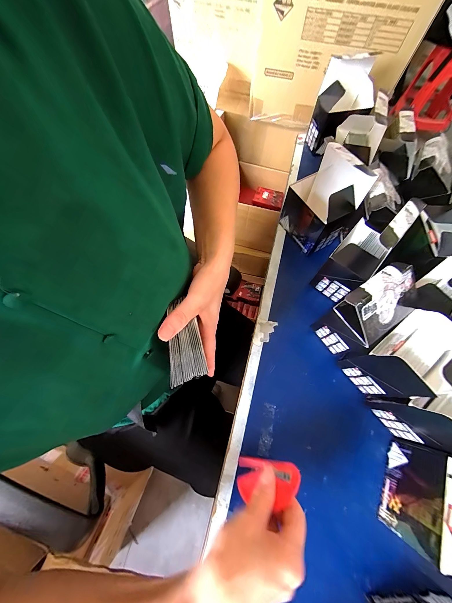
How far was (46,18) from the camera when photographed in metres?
0.13

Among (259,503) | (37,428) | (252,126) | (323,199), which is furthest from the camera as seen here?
(252,126)

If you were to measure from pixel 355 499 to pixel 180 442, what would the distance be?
1.037 feet

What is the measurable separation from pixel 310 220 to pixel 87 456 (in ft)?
2.35

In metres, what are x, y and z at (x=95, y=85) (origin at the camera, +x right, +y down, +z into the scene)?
(-0.091, -0.151, 0.154)

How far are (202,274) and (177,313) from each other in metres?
0.06

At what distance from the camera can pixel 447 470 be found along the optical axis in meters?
0.26

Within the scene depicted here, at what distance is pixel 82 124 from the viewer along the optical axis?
154mm

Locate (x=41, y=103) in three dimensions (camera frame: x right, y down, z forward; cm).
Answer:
(-11.2, -12.0, 13.4)

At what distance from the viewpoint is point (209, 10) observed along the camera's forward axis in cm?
55.1

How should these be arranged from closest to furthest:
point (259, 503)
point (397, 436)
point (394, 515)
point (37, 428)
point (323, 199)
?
point (37, 428) < point (259, 503) < point (394, 515) < point (397, 436) < point (323, 199)

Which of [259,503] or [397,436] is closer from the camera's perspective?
[259,503]

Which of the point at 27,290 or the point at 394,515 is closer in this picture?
the point at 27,290

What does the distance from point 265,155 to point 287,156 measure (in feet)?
0.26

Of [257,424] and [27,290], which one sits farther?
[257,424]

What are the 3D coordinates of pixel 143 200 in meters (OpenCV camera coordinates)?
(-0.076, -0.094, 0.204)

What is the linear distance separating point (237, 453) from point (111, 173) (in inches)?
14.71

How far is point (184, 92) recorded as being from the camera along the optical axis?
0.23m

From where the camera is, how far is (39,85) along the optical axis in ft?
0.43

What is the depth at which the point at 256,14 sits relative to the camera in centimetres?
50.8

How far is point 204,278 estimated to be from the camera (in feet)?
0.88

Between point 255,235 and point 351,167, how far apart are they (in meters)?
0.51

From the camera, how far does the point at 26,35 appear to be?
12.4 cm
